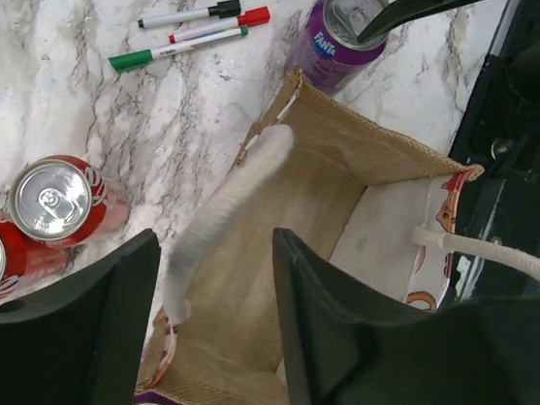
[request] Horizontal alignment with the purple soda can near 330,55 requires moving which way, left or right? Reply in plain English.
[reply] The purple soda can near 330,55 is positioned to the gripper's right.
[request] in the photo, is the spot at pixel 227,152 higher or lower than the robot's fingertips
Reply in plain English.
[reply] The spot at pixel 227,152 is higher in the photo.
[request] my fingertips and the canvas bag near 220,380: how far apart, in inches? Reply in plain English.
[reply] Right now, the canvas bag near 220,380 is 6.3in from the gripper tips.
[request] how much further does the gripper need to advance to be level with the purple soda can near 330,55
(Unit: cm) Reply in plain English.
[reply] In the gripper's forward direction, the gap from the tips to the purple soda can near 330,55 measures 18.4cm.
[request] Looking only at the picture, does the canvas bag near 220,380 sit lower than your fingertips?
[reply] Yes.
